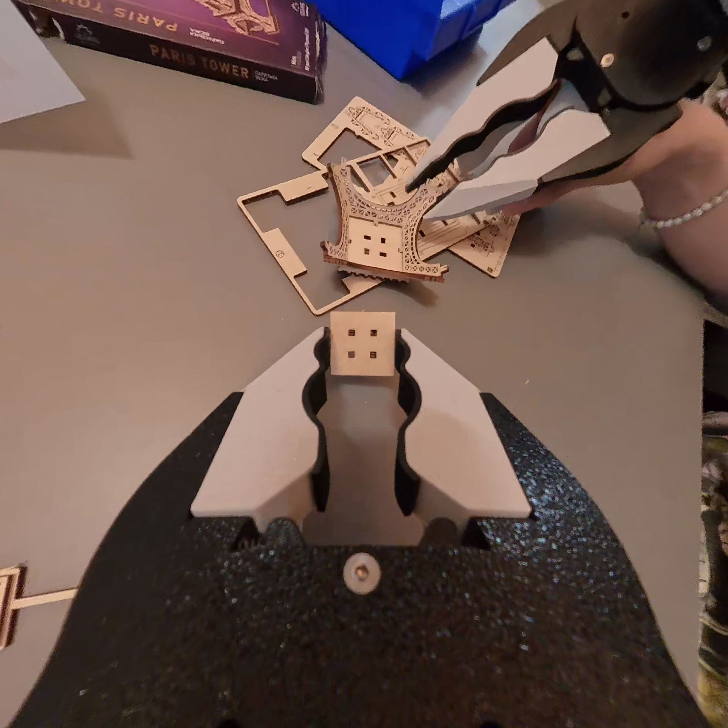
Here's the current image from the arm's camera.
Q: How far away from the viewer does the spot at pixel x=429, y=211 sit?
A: About 19.1 cm
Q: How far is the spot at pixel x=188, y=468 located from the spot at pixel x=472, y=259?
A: About 22.2 cm
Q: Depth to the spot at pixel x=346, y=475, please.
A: About 15.8 cm
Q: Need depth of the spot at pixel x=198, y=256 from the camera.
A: About 17.4 cm
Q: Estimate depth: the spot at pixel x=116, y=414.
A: About 14.0 cm
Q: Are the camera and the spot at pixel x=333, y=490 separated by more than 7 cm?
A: Yes
